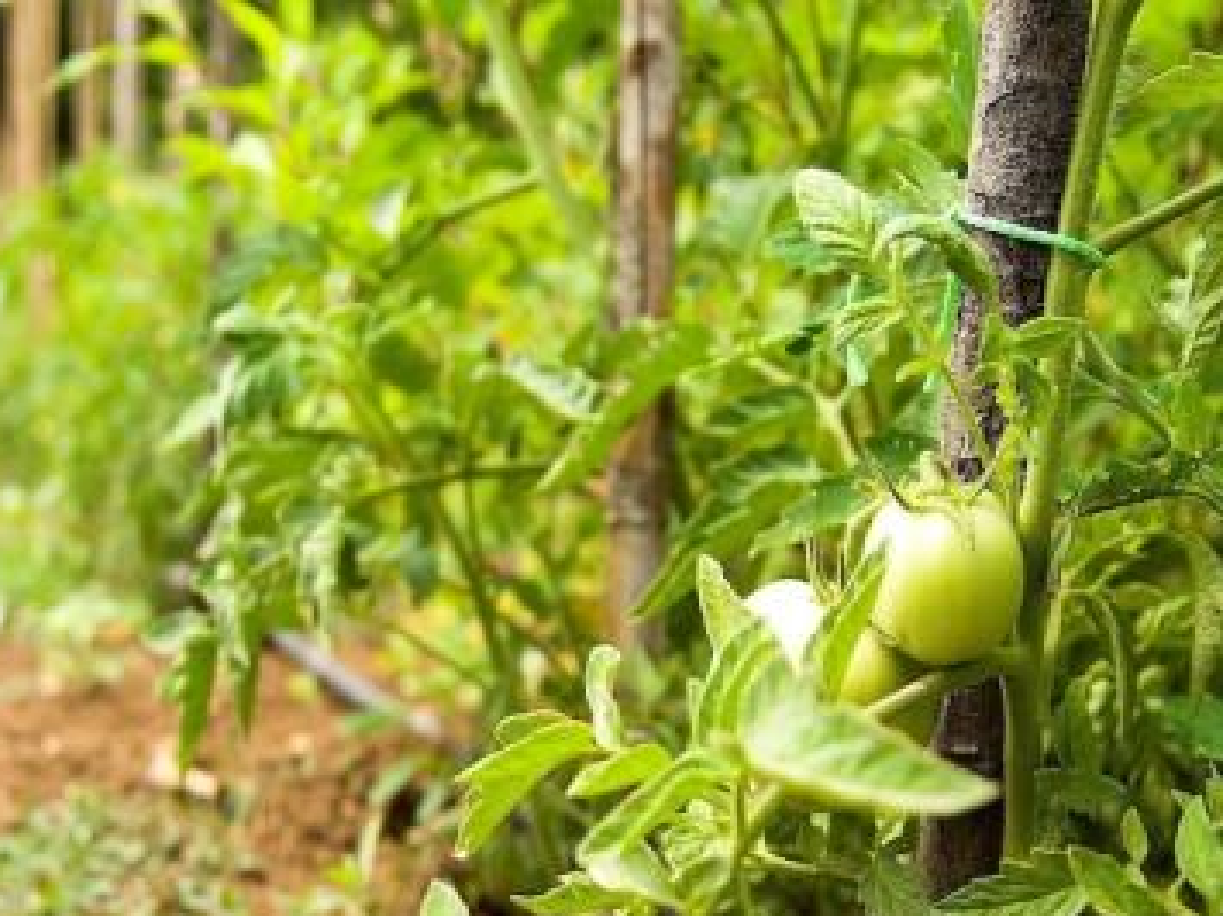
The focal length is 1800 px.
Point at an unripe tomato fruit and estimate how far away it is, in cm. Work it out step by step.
Pixel: (862, 662)
Edges: (759, 590), (931, 724)
Size in pixels = √((931 − 759)² + (724 − 590)²) = 218 px
Physical size ≈ 6.7 cm
Depth = focal length × physical size ÷ size in pixels = 1800 × 6.7 ÷ 218 = 55.3 cm
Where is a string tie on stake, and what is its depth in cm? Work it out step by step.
Pixel: (1031, 235)
Edges: (952, 211), (1107, 259)
Size in pixels = √((1107 − 952)² + (259 − 211)²) = 162 px
Physical size ≈ 4.8 cm
Depth = focal length × physical size ÷ size in pixels = 1800 × 4.8 ÷ 162 = 53.3 cm
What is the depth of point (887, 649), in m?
0.547
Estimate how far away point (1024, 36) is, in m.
0.569
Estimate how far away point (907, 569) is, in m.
0.523
